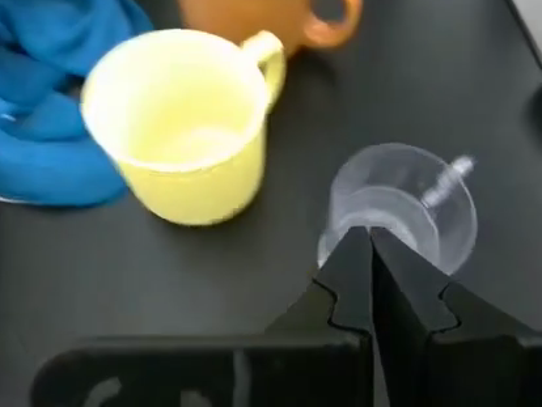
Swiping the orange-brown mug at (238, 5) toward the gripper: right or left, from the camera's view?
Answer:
Right.
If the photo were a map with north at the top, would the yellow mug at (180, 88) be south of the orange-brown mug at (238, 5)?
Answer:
Yes.
